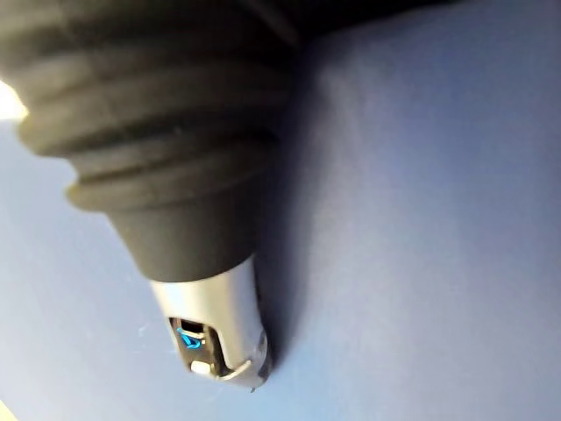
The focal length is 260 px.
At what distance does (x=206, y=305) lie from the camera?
9.1 centimetres

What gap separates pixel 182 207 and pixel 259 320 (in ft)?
0.21

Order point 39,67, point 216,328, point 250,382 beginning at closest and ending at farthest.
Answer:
point 39,67, point 216,328, point 250,382

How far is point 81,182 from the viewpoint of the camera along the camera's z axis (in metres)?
0.07

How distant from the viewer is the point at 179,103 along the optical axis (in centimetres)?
6.2

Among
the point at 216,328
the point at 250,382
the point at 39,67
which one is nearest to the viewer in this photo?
the point at 39,67

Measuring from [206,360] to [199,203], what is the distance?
72mm

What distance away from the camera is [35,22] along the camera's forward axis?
5.5 cm

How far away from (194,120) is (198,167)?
12 mm

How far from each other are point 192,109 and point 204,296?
2.31 inches

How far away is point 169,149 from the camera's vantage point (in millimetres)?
67

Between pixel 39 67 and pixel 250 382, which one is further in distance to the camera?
pixel 250 382

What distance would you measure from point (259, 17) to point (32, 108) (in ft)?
0.20

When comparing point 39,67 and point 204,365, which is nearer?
point 39,67

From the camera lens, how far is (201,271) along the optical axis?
0.281 ft

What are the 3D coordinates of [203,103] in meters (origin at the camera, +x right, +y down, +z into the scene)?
(-0.017, -0.029, 0.064)

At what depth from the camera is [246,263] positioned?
3.67 inches

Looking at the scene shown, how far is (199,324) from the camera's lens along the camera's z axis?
0.314 feet

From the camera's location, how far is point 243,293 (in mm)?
96

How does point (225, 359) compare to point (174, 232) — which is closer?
point (174, 232)

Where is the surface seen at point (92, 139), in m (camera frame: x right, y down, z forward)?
(-0.045, -0.020, 0.065)

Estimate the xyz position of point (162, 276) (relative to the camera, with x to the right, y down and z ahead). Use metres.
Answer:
(-0.036, 0.018, 0.087)
